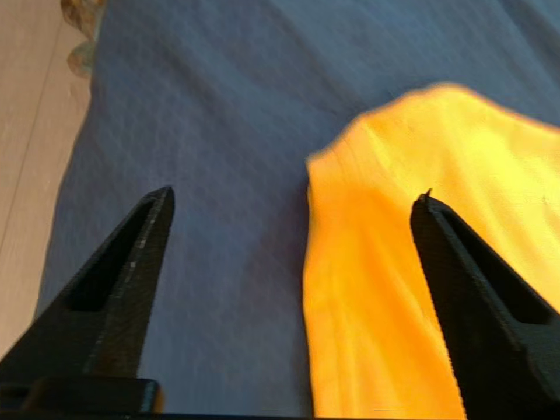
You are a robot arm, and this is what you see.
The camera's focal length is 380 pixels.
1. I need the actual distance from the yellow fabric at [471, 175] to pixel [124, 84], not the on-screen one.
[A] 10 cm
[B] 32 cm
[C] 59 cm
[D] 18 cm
D
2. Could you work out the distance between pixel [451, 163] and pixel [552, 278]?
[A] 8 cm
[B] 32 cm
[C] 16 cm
A
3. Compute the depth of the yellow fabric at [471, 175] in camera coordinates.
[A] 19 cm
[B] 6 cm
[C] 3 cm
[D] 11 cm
A
